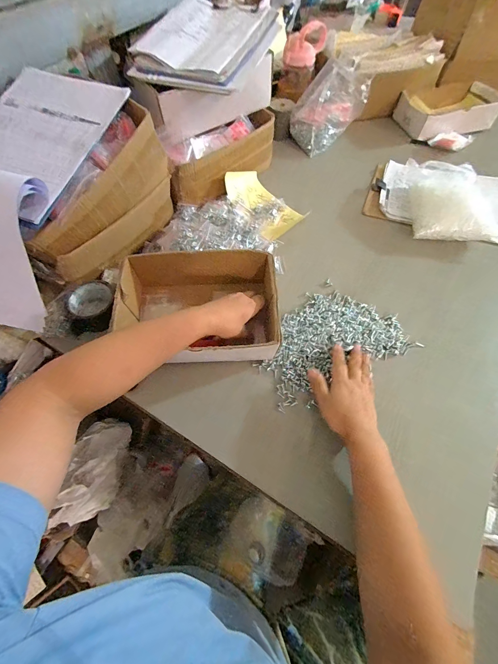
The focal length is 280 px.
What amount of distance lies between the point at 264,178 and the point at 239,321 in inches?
21.45

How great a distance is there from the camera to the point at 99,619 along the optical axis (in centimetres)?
21.4

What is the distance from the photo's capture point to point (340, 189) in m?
0.775

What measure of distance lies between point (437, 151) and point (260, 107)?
0.534m

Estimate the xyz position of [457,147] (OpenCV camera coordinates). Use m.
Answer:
(0.570, -0.509, 0.815)

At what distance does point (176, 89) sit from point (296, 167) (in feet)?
1.209

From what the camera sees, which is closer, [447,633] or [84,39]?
[447,633]

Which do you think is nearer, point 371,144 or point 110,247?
point 110,247

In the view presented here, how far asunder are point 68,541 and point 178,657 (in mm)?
877

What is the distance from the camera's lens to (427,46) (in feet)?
2.832

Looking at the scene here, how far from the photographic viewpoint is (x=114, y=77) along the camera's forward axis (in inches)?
28.64

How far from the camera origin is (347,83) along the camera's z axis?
33.22 inches

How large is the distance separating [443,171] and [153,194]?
66.1 centimetres

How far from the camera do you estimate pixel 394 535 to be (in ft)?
1.046

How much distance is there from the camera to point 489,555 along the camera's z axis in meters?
0.782

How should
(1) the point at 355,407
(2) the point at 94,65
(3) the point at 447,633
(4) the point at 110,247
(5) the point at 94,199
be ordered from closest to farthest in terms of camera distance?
1. (3) the point at 447,633
2. (1) the point at 355,407
3. (5) the point at 94,199
4. (4) the point at 110,247
5. (2) the point at 94,65

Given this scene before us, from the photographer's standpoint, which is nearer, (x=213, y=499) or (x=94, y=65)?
(x=213, y=499)

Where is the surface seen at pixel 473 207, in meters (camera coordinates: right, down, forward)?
(0.468, -0.260, 0.622)

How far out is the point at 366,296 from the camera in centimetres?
59.3

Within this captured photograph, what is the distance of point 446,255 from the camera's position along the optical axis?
24.88 inches

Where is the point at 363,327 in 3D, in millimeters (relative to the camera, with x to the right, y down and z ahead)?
(200, -8, 512)

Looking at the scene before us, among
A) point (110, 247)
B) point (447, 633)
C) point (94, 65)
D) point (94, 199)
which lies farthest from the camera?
point (94, 65)

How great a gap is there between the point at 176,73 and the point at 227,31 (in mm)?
212
